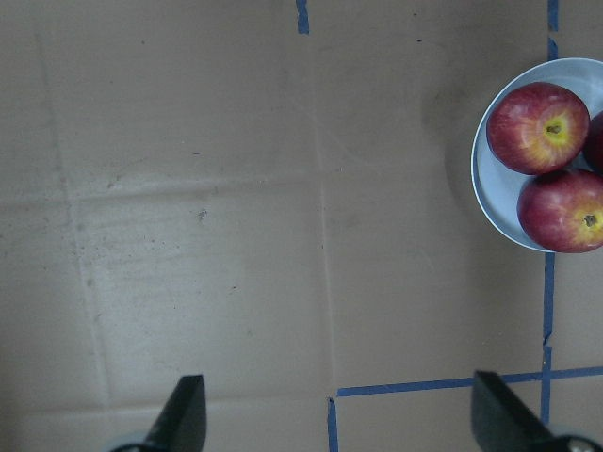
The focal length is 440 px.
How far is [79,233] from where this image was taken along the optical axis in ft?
1.441

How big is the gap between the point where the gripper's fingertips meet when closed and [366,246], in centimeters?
29.1

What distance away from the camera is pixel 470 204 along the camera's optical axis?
43.9 cm

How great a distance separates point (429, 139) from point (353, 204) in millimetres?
97

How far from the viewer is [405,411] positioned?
47.6cm

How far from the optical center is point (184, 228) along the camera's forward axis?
0.439m

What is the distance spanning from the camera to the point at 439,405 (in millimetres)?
476

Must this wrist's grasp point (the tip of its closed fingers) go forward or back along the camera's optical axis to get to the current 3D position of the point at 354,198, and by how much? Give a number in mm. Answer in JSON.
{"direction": "forward", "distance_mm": 276}

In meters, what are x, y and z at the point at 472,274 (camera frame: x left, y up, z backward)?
(-0.171, -0.053, -0.451)

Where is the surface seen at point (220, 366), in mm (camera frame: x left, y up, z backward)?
(92, -154, -465)

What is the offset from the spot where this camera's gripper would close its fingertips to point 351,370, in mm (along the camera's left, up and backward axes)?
(-37, -98, -307)

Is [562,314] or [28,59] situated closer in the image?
[28,59]

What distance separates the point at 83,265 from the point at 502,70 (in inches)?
18.05

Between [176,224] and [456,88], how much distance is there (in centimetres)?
30.5

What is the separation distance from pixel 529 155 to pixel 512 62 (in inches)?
4.35

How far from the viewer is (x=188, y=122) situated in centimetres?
42.2

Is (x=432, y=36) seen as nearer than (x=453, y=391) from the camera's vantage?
Yes

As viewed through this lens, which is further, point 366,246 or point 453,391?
point 453,391

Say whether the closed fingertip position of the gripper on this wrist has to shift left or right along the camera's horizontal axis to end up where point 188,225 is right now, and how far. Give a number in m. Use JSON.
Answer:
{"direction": "left", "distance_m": 0.130}

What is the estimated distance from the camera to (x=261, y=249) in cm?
44.4

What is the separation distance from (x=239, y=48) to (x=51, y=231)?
26.2cm

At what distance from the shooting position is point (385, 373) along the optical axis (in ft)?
1.536

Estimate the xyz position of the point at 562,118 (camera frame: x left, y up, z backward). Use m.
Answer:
(-0.209, 0.086, -0.355)

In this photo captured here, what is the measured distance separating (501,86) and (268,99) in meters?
0.226

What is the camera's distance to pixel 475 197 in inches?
17.22
